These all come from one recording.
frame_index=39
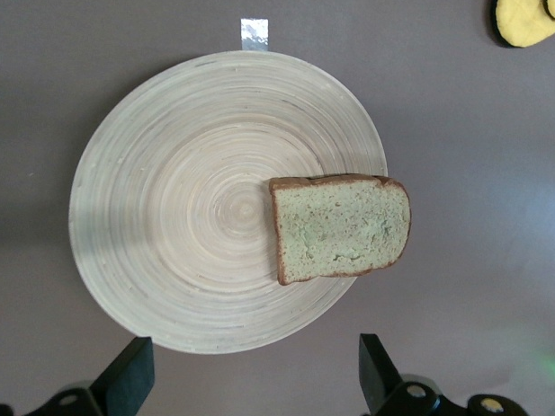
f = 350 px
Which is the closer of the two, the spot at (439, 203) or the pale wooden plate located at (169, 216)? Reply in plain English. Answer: Of the spot at (439, 203) and the pale wooden plate located at (169, 216), the lower depth value goes to the pale wooden plate located at (169, 216).
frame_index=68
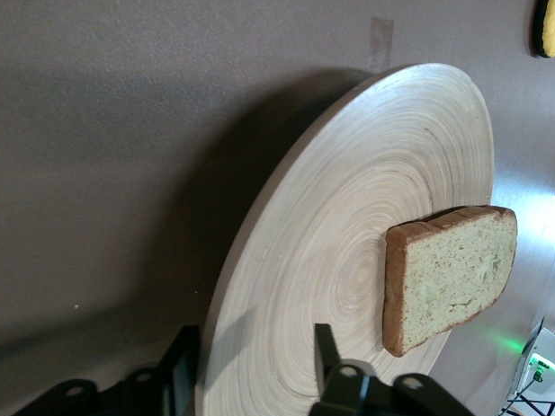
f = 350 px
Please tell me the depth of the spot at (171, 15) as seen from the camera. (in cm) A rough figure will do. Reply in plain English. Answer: The spot at (171, 15) is at a depth of 14 cm.
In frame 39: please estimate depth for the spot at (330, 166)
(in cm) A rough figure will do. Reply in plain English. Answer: From the lens, the spot at (330, 166) is about 36 cm away.
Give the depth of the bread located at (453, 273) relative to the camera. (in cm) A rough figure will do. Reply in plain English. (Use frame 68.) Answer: The camera sees the bread located at (453, 273) at a depth of 29 cm.
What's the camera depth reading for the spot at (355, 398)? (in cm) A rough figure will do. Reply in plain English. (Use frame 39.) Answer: The spot at (355, 398) lies at roughly 55 cm from the camera.
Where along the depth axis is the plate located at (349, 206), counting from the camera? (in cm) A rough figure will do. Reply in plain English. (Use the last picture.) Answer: Looking through the camera, the plate located at (349, 206) is about 22 cm away.
